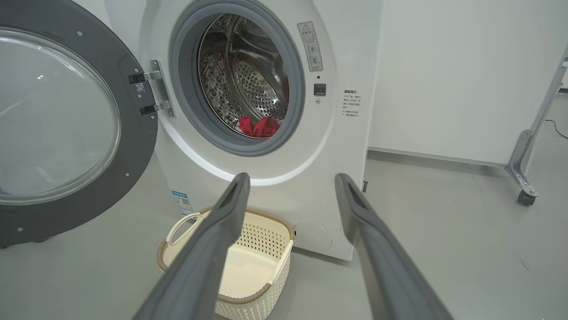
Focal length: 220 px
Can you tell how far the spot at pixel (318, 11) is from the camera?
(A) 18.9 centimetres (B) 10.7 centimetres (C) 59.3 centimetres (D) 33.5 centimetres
D
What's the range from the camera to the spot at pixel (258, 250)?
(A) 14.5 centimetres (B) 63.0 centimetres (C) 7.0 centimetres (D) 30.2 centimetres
B
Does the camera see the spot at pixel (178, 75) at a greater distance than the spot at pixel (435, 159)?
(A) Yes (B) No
B
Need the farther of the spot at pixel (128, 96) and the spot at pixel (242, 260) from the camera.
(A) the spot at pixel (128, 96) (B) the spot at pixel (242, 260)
B
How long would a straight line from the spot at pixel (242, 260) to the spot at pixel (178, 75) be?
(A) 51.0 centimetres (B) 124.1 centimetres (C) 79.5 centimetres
A
